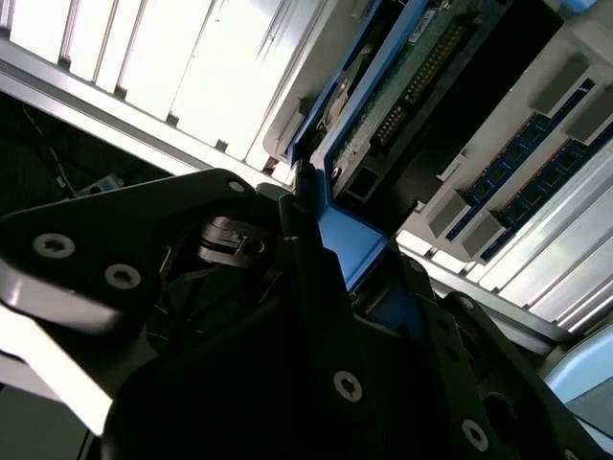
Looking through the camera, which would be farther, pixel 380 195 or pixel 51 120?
pixel 51 120

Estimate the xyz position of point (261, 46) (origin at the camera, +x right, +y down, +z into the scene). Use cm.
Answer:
(-2.9, -12.3, 25.5)

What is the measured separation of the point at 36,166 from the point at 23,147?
0.064 meters

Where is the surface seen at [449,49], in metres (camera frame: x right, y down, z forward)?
(0.041, -0.051, 0.106)

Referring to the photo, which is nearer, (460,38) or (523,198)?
(460,38)

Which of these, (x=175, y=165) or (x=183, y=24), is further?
(x=175, y=165)

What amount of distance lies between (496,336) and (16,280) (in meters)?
0.114

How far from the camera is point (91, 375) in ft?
0.197

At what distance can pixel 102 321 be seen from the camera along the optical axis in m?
0.063

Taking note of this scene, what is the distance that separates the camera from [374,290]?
0.421 feet

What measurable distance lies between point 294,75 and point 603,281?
1.099ft

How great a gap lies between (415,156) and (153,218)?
7.6 cm

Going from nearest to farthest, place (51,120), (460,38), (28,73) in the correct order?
(460,38)
(28,73)
(51,120)

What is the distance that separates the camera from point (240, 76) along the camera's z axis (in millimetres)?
264

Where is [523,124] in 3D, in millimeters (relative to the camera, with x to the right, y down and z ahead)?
(157, -75, 270)

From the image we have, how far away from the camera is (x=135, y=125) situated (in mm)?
282

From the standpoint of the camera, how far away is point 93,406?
0.061 meters

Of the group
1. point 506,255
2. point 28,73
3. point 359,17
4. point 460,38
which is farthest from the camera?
point 506,255

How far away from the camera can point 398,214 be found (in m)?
0.123

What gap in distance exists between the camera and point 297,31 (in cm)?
25.0

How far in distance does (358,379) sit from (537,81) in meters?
0.271

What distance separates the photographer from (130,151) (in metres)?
0.291
